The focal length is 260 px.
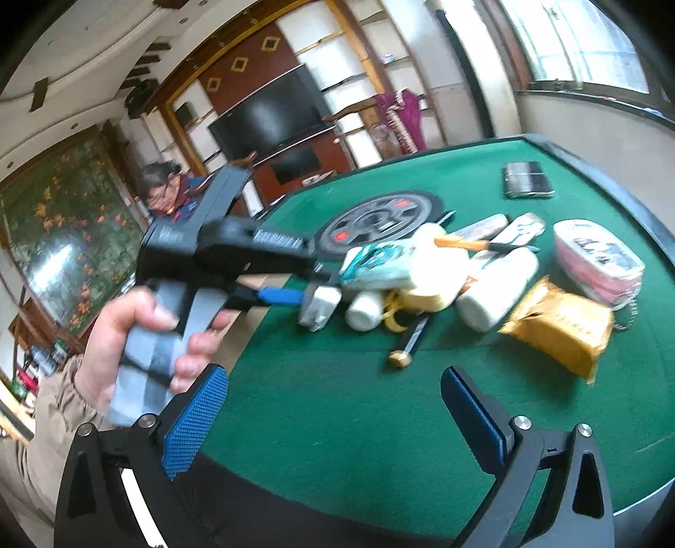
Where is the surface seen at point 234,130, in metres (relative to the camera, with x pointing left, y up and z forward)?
(0.996, 1.626, 2.115)

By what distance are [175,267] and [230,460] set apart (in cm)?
16.3

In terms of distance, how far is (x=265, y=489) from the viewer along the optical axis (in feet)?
0.471

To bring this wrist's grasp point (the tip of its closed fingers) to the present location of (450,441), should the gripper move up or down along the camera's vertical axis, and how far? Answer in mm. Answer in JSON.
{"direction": "down", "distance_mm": 55}

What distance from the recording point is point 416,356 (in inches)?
7.41

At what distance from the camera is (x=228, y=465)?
17.1 cm

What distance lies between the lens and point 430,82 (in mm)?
1467

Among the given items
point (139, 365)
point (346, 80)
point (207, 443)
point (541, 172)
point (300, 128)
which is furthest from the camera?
point (300, 128)

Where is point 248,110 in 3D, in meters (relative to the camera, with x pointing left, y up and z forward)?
(0.815, 1.741, 1.954)

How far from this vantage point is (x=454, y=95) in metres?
1.478

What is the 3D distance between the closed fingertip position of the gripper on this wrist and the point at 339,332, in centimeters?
11.7

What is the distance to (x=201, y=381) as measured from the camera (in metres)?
0.090

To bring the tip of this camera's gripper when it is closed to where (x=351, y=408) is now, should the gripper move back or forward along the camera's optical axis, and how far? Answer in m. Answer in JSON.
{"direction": "forward", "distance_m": 0.048}

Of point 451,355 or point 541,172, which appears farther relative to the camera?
point 541,172

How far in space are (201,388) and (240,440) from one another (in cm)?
14.1

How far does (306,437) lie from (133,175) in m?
3.758

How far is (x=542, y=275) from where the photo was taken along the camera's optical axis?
0.180 metres

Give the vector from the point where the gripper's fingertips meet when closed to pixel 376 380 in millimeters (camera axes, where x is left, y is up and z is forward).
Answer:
(-32, -31, 59)

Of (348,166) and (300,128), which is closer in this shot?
(300,128)

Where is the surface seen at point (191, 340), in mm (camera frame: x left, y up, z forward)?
(93, -32, 151)

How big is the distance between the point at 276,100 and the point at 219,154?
3.080 ft

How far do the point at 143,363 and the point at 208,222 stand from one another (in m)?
0.103

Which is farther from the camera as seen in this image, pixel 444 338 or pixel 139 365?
pixel 444 338

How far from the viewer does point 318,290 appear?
238 millimetres

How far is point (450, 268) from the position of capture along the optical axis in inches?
7.73

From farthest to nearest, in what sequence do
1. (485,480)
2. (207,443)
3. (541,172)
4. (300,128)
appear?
(300,128), (541,172), (207,443), (485,480)

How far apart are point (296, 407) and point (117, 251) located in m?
3.348
